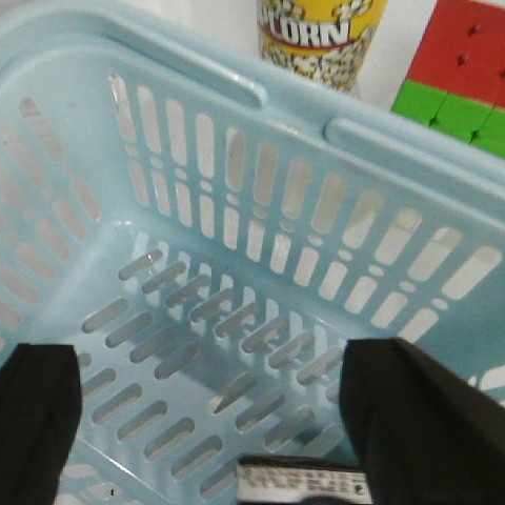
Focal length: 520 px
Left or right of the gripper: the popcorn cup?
right
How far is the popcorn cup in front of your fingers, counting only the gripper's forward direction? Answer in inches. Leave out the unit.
12.0
